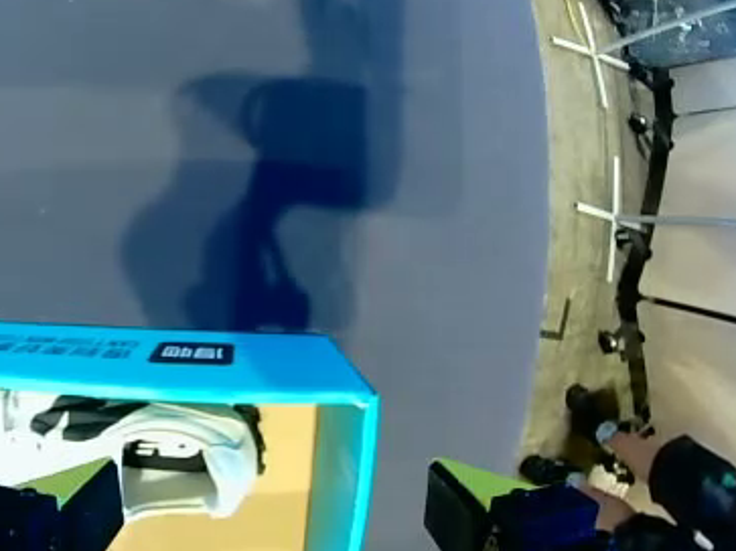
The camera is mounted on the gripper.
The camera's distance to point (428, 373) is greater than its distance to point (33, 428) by 17 cm.
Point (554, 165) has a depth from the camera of 137 cm.
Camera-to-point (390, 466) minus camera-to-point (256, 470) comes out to 11 cm.
